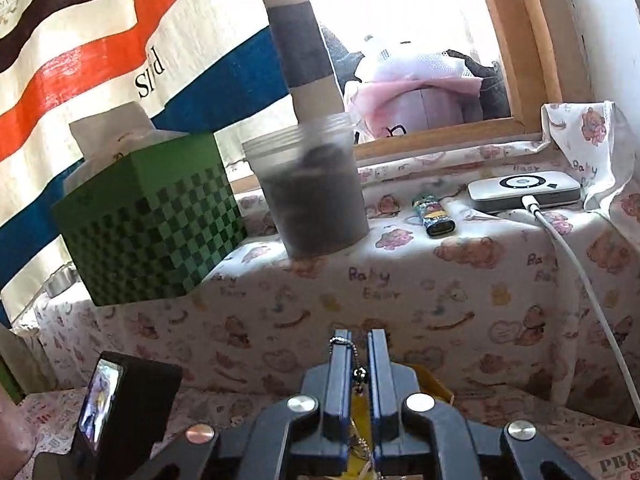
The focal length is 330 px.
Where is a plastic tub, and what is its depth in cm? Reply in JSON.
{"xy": [305, 168], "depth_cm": 23.6}
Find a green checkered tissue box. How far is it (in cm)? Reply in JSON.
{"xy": [144, 229], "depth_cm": 23.4}
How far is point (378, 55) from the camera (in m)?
0.363
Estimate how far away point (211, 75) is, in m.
0.251
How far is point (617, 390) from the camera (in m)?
0.239
